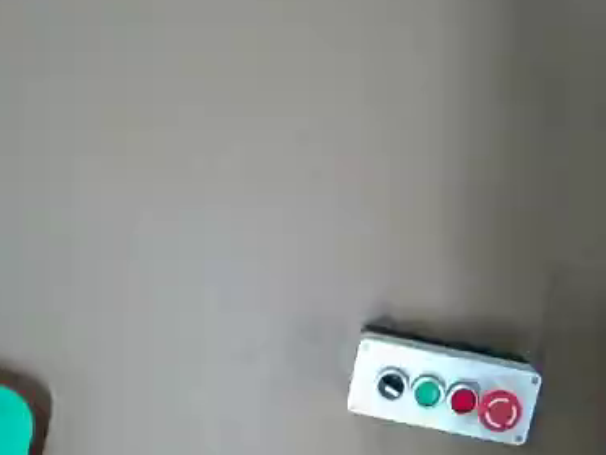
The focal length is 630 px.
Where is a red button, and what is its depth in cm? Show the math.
Pixel: (499, 408)
Endpoints: (501, 390), (501, 431)
Apparent size = 431 − 390 = 41 px
Actual size ≈ 3.6 cm
Distance = focal length × actual size ÷ apparent size = 630 × 3.6 ÷ 41 = 55.3 cm
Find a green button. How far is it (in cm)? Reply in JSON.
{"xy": [428, 392], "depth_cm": 56.9}
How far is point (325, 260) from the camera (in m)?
0.626
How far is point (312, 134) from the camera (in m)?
0.603
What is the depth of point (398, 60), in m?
0.589
